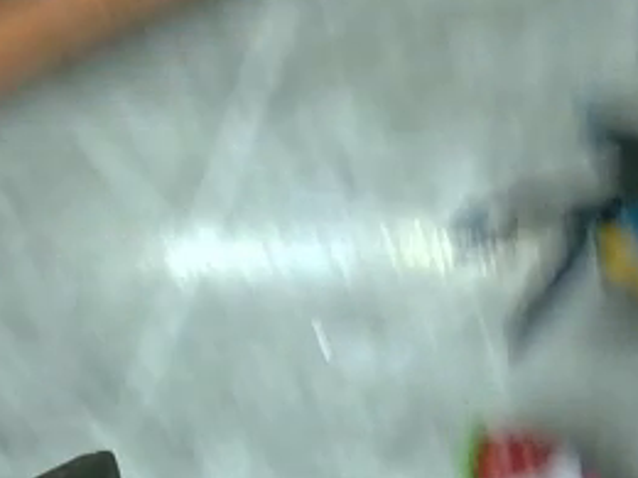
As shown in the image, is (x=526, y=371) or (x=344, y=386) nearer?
(x=526, y=371)

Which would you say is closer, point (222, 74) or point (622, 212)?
point (622, 212)

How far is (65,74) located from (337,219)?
10.5 cm

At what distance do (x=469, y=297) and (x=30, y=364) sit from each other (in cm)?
14.7

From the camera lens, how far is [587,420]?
23.5cm

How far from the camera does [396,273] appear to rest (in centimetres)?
26.1

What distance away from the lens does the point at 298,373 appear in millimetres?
271

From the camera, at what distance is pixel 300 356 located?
0.272 m

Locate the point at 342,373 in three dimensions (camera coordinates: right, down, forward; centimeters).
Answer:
(0.7, 3.7, 26.5)

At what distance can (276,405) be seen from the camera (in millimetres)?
273

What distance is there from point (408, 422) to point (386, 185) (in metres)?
0.065

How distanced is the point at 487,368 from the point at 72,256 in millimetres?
138

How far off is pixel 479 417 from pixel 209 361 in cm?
8.3

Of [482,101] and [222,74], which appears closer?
[482,101]

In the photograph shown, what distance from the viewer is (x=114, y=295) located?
0.301 m

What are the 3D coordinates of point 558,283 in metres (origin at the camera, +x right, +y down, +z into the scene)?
(0.053, 0.010, 0.209)

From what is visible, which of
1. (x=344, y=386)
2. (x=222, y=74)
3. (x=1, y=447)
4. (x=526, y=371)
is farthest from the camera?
(x=1, y=447)

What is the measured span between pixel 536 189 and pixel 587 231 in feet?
0.150

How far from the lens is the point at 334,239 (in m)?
0.270

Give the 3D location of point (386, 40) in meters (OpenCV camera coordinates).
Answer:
(0.019, -0.053, 0.269)

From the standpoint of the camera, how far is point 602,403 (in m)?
0.234

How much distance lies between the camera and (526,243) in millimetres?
246

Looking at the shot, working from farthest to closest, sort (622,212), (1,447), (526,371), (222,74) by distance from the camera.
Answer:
(1,447) > (222,74) > (526,371) > (622,212)
